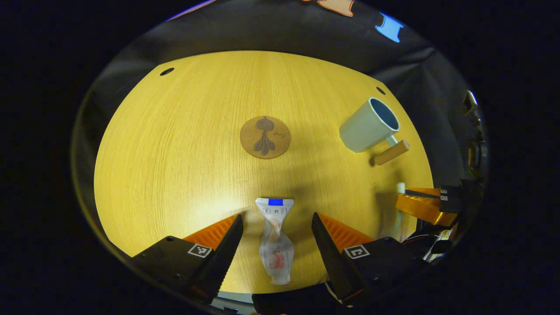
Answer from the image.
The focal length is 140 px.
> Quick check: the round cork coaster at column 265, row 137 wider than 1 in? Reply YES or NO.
YES
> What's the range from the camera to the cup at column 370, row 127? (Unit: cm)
18.2 cm
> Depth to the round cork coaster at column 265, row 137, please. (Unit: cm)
22.2 cm
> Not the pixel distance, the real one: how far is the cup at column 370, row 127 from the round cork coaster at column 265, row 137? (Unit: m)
0.171 m
